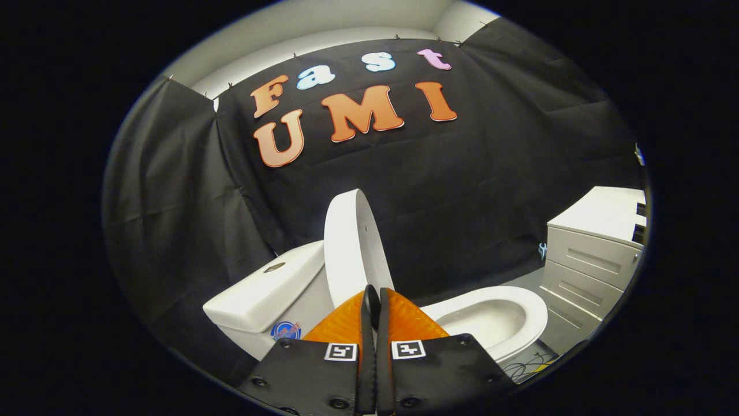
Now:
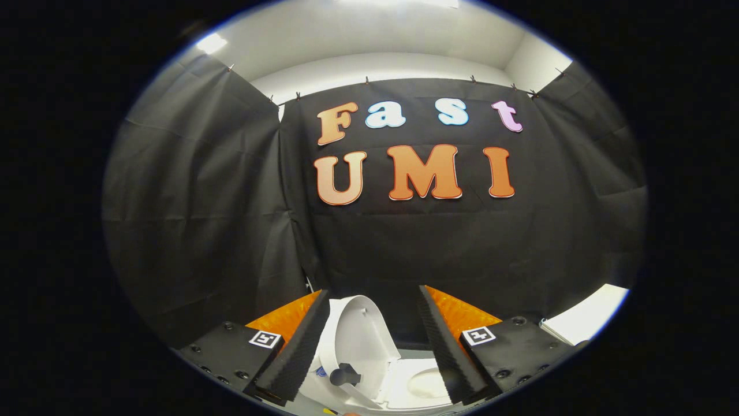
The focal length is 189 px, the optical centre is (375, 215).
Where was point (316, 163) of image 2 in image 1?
[255, 134]
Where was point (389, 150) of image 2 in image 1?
[323, 101]
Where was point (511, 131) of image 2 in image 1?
[440, 69]
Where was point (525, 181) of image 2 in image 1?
[464, 106]
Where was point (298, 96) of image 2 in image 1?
[230, 86]
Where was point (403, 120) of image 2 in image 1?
[332, 76]
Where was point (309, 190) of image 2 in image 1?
[254, 163]
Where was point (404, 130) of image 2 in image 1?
[335, 84]
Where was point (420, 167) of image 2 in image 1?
[356, 108]
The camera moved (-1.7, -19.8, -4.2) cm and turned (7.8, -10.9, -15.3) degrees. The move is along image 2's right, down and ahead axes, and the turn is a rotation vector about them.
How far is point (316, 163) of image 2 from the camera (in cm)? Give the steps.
Same point in image 1: (255, 134)
Lens distortion: too large to triangulate
Estimated depth ≈ 106.0 cm
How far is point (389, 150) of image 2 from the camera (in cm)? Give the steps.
Same point in image 1: (323, 101)
Lens distortion: too large to triangulate
Estimated depth ≈ 95.2 cm
